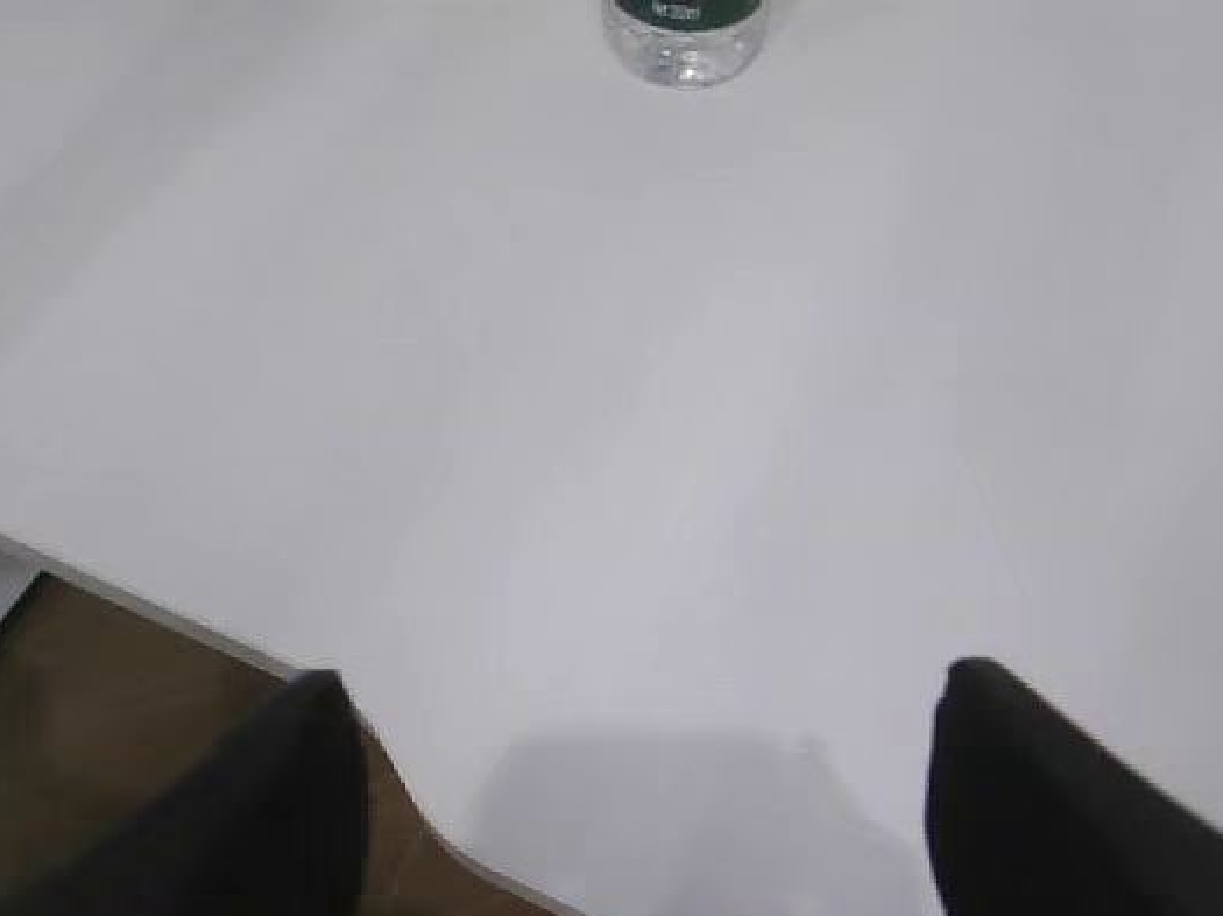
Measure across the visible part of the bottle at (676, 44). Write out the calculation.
Physical span ≈ 5.3 cm
Edges: (611, 44), (760, 44)
Span in the image = 760 - 611 = 149 px
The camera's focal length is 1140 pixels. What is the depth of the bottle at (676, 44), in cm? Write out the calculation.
Distance from the camera = focal length × physical span / span in the image = 1140 × 5.3 / 149 = 40.6 cm
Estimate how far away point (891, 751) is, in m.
0.276
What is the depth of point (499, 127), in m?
0.385
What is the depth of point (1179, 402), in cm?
33.5
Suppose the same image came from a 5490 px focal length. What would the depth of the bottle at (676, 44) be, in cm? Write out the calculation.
Distance from the camera = focal length × physical span / span in the image = 5490 × 5.3 / 149 = 195.3 cm
